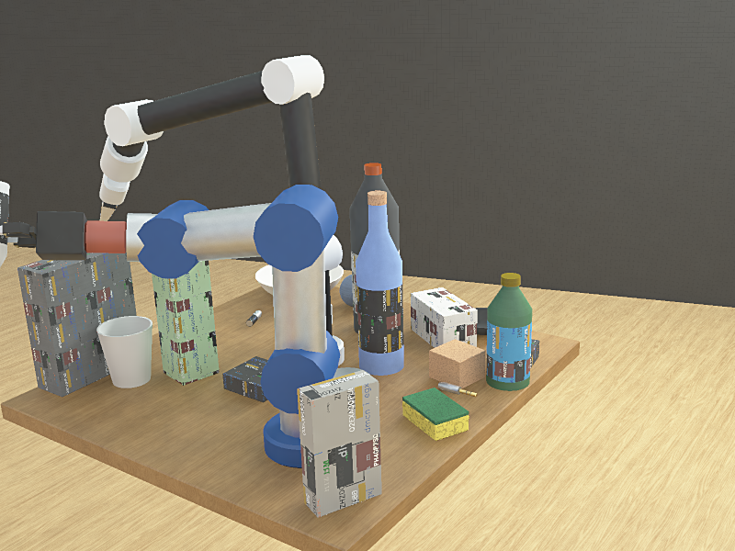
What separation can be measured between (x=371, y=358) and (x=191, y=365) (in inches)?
11.64

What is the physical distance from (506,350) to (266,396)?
15.87 inches

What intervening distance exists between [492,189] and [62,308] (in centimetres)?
287.9

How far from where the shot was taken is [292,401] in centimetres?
115.6

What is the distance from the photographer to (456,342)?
1437 mm

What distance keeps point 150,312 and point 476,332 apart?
8.849 ft

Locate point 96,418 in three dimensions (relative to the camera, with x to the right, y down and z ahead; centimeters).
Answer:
(-41.5, 21.9, 133.1)

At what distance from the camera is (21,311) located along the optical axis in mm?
4007

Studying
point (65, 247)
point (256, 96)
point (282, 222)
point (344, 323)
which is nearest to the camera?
point (282, 222)

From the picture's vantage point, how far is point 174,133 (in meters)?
4.517

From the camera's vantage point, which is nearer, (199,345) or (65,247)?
(65,247)

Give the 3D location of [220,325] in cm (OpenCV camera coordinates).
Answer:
(-28.2, 9.6, 166.5)

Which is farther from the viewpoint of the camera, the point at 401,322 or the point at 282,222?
the point at 401,322

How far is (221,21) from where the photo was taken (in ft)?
13.831

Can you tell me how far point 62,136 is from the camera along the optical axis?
477.5 cm

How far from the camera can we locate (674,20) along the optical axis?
351.4 cm

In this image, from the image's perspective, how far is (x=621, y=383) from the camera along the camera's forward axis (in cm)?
315.6

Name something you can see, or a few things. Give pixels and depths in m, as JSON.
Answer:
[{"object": "box", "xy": [442, 318], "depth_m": 1.489}, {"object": "cup", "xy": [128, 350], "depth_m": 1.394}]
